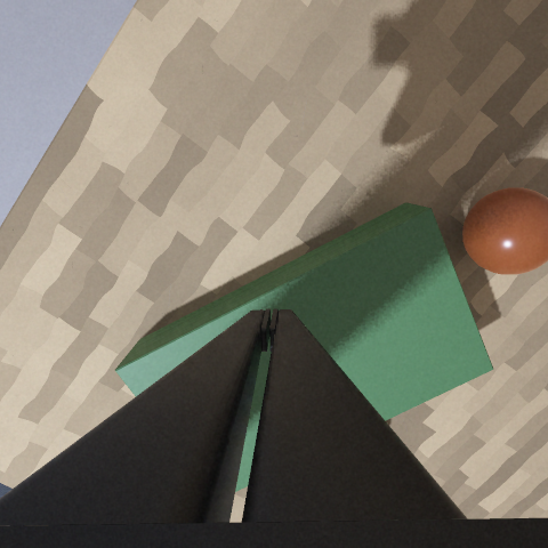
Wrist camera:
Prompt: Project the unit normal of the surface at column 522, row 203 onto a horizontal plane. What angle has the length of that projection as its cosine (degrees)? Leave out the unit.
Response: 40

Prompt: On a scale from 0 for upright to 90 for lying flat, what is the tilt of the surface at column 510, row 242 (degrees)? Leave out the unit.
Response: 57

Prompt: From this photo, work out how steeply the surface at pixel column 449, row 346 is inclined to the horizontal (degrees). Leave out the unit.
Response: 0

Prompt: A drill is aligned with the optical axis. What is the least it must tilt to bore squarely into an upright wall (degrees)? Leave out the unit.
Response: 74

